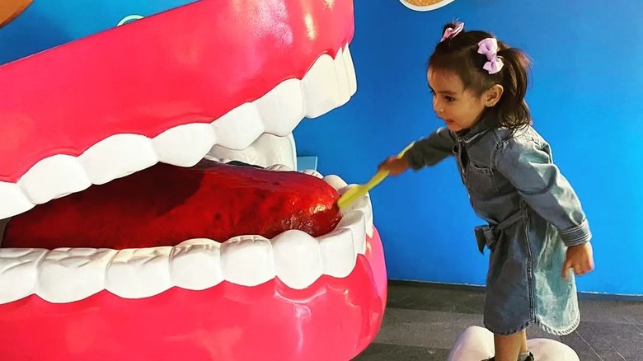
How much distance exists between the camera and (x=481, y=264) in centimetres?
205

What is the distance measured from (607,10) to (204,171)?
140cm

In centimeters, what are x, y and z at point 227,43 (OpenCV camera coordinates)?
(-8, -12, 56)

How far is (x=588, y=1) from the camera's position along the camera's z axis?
5.72ft

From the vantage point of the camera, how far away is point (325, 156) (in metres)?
2.00

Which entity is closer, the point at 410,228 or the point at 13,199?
the point at 13,199

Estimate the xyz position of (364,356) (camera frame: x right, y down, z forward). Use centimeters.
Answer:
(12, 51, 178)

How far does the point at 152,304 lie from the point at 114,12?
1.61 feet

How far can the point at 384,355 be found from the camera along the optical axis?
1.78 m

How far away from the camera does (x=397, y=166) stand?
128 centimetres

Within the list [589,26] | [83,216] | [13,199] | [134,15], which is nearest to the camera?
[13,199]

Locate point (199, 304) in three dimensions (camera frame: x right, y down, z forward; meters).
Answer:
(-0.12, 0.12, 0.62)

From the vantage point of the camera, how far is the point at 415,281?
7.02 feet

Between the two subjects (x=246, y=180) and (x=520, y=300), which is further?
(x=520, y=300)

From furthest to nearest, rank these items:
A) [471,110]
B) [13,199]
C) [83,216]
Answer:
[471,110] → [83,216] → [13,199]

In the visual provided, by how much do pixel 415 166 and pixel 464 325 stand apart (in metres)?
0.82

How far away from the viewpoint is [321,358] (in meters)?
0.67

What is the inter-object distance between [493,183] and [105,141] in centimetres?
81

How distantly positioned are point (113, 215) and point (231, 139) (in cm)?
25

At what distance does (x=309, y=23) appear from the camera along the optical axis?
61 centimetres

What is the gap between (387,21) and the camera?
1837 mm

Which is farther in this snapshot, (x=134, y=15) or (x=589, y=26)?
(x=589, y=26)

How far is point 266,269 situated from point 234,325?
0.21 feet
